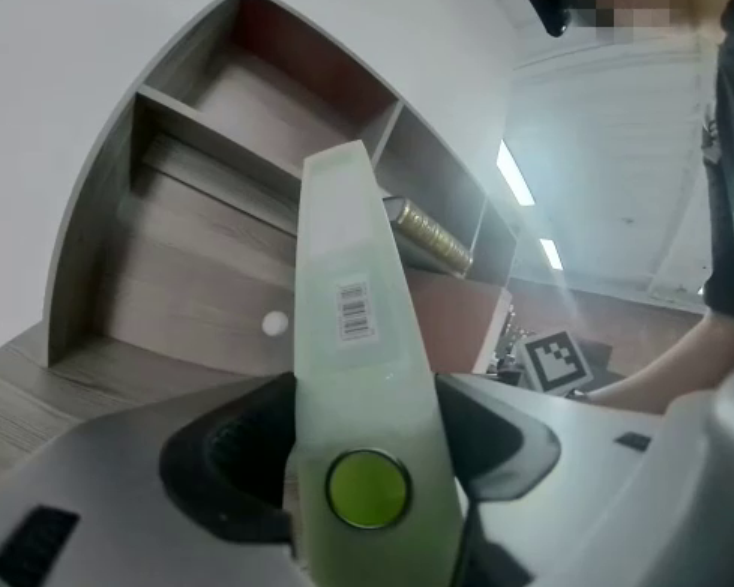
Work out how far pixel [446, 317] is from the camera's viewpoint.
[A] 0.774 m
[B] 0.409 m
[B]

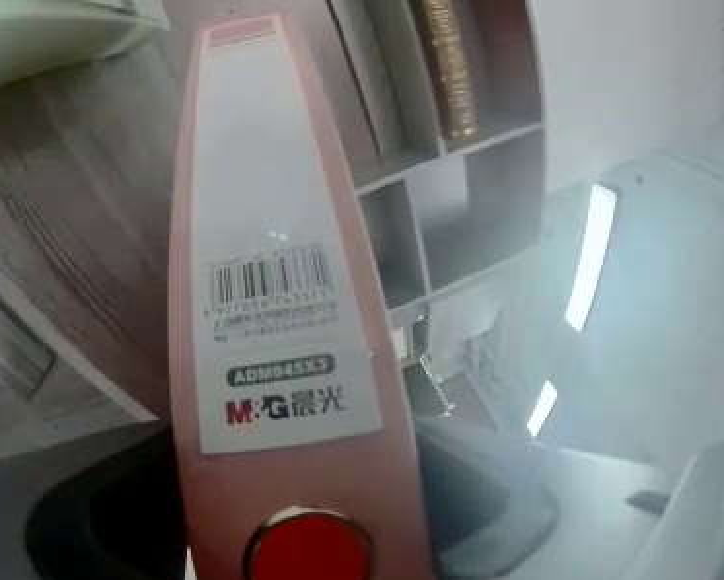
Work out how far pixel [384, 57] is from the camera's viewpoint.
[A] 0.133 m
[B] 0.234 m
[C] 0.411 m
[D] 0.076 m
[C]

